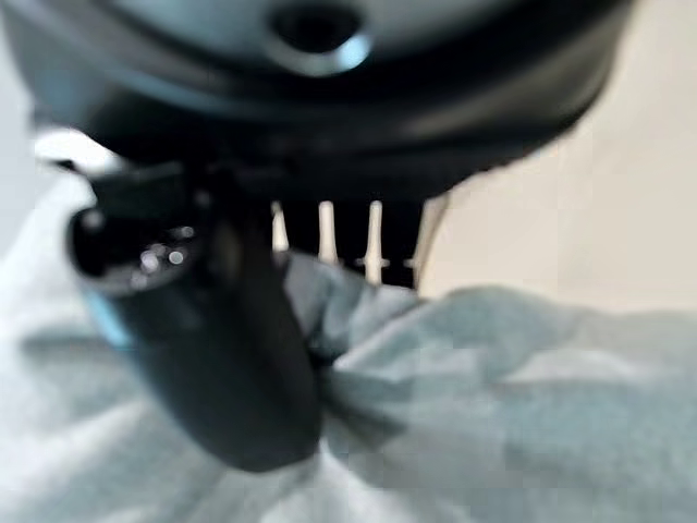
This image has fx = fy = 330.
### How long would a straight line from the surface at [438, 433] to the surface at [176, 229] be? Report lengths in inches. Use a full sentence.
The distance separating the surface at [438, 433] and the surface at [176, 229] is roughly 3.8 inches.

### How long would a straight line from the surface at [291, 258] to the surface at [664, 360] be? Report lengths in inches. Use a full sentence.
The distance separating the surface at [291, 258] and the surface at [664, 360] is roughly 5.0 inches.

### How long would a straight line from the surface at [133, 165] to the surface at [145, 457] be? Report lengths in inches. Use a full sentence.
The distance separating the surface at [133, 165] and the surface at [145, 457] is roughly 3.7 inches.

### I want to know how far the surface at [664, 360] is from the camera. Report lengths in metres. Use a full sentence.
The range from the camera to the surface at [664, 360] is 0.105 metres.

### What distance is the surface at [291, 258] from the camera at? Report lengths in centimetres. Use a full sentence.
Looking through the camera, the surface at [291, 258] is about 12.1 centimetres away.

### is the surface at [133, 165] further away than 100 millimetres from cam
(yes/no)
no

